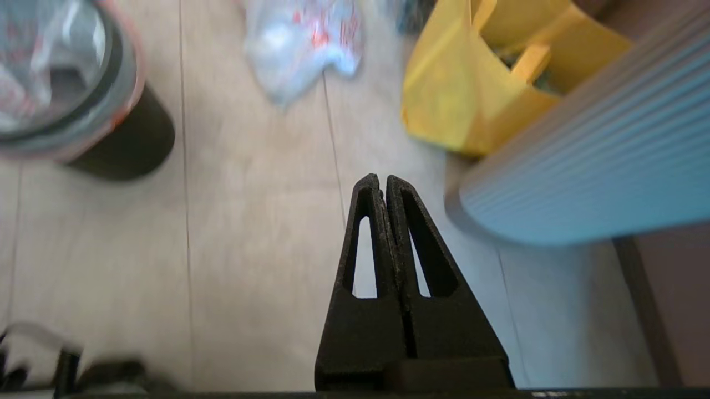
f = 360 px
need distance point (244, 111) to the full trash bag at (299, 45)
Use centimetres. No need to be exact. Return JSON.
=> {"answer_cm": 18}
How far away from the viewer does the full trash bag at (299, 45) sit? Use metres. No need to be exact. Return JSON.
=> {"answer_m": 0.71}
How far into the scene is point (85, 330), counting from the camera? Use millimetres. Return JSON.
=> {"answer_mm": 613}
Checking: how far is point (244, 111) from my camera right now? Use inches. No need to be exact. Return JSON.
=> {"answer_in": 29}
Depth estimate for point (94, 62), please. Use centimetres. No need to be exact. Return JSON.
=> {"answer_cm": 51}
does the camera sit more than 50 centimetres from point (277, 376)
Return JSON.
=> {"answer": true}
